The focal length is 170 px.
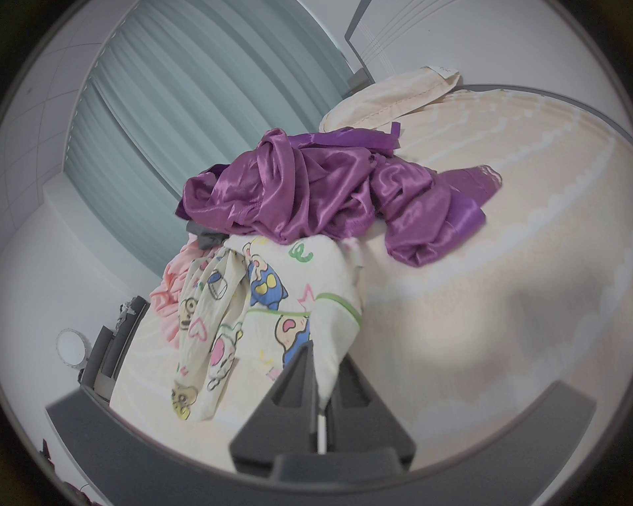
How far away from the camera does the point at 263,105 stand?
93.6cm

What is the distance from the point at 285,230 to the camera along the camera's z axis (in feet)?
0.422

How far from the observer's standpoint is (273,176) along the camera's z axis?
0.129 meters

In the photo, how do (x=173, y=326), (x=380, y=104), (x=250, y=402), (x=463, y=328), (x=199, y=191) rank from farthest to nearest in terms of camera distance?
(x=380, y=104) → (x=173, y=326) → (x=199, y=191) → (x=250, y=402) → (x=463, y=328)

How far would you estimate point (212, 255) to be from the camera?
21.0 cm

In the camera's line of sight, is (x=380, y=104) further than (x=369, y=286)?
Yes

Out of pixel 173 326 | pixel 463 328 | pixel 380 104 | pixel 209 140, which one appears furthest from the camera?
pixel 209 140

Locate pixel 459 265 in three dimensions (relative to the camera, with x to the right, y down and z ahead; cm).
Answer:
(8.7, 0.8, 8.6)

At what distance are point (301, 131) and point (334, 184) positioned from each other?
49.48 inches

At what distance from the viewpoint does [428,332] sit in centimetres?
7.5

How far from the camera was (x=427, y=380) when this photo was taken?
6.1 cm

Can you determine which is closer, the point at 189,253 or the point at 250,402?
the point at 250,402

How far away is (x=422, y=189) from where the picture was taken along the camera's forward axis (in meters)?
0.109

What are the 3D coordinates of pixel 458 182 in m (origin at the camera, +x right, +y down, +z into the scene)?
(0.111, -0.055, 0.104)

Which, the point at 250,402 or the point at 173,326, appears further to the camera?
the point at 173,326

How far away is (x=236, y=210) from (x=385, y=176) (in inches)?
5.00

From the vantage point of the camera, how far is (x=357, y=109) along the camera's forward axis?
1.153 ft

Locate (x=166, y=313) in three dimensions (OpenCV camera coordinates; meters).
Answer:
(-0.240, 0.097, 0.210)

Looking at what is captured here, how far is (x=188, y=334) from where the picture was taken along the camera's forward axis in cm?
13.7

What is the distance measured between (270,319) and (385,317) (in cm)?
8.1

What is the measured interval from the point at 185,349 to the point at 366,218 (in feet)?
0.675

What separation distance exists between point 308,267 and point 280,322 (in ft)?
0.149

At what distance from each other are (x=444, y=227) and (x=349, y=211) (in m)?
0.069
